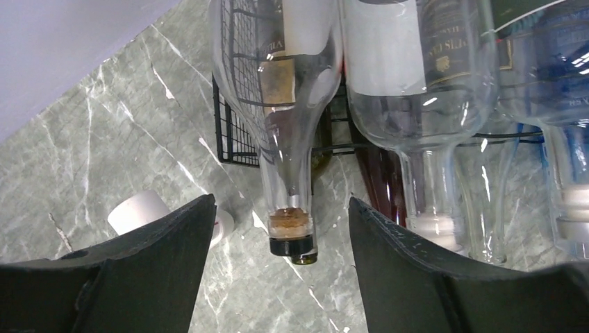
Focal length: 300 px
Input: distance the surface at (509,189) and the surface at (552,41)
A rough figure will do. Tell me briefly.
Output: Around 221 mm.
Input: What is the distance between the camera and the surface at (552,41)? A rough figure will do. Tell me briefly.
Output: Maybe 165 mm.
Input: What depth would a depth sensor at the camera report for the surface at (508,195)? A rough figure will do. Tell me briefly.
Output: About 337 mm from the camera.
